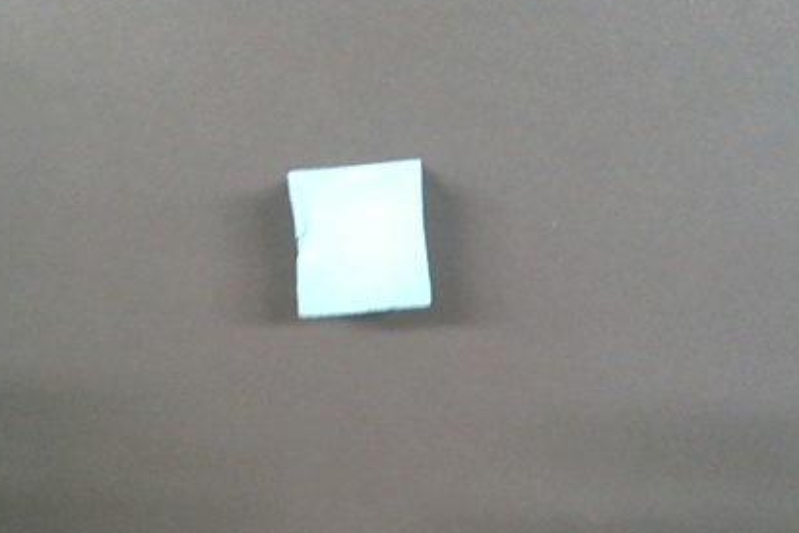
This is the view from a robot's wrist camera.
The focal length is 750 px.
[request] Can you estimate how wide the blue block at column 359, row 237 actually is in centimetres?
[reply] 5.9 centimetres
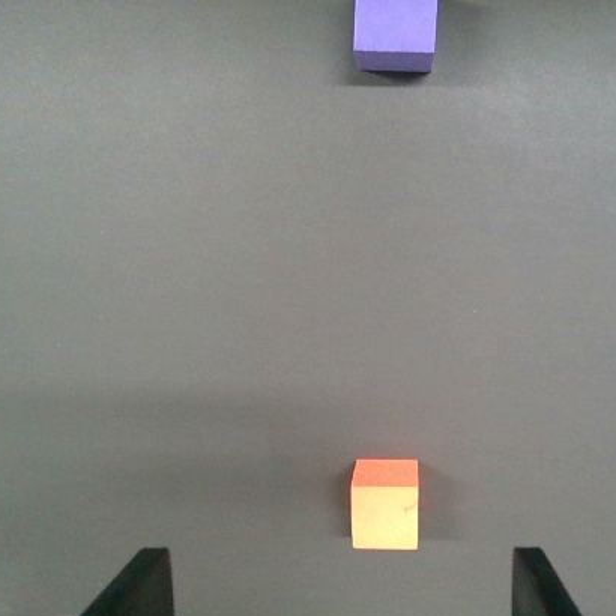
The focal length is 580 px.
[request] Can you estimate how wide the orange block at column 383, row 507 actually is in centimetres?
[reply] 6.1 centimetres
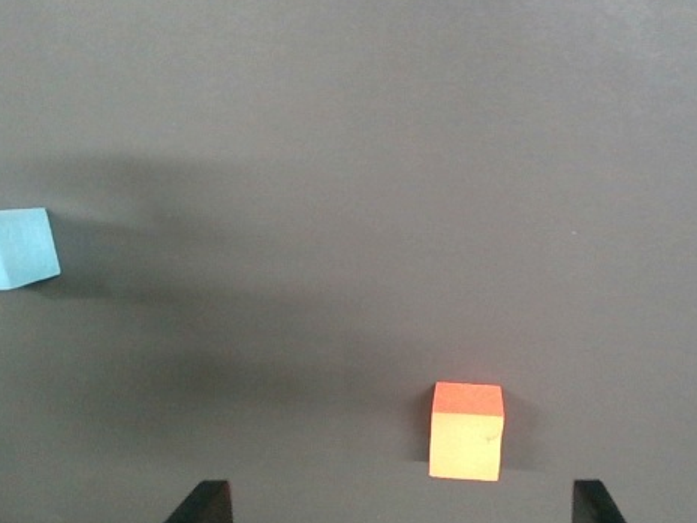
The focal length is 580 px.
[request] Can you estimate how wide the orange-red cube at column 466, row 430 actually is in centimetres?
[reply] 6.1 centimetres
